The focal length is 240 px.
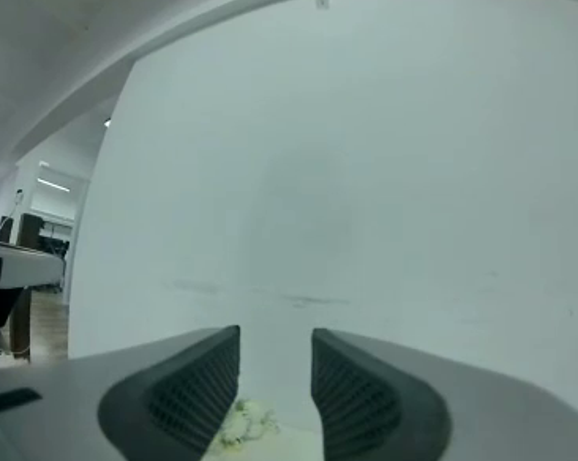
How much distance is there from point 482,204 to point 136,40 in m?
1.724

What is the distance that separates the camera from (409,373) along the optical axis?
69 mm

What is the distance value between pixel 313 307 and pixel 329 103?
495mm

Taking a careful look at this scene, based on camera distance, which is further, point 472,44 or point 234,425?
point 472,44

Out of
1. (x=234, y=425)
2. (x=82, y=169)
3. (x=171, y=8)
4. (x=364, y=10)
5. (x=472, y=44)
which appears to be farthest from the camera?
(x=82, y=169)

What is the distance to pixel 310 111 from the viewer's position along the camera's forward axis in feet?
1.875

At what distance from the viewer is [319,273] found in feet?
1.612

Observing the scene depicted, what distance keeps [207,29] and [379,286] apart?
1.209 m

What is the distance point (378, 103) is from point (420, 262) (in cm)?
38.5

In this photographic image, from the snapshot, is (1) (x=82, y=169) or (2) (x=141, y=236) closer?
(2) (x=141, y=236)

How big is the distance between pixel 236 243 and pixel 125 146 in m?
0.697

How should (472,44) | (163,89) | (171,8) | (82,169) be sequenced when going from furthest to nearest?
(82,169) → (171,8) → (163,89) → (472,44)

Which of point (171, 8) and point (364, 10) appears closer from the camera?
point (364, 10)

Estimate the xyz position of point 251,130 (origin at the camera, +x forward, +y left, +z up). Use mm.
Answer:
(618, 102, 278)

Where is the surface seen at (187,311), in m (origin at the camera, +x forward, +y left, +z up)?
(0.578, 0.263, -0.215)

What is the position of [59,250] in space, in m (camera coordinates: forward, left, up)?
(3.645, 4.620, -0.494)

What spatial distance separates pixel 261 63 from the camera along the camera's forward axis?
2.175 ft

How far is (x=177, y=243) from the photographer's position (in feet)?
2.055

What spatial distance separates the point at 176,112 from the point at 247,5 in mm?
578

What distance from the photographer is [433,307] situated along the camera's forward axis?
1.343 feet

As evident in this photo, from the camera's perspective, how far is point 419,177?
0.461 meters

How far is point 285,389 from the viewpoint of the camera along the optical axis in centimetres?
46.1

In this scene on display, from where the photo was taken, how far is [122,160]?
79.6 cm
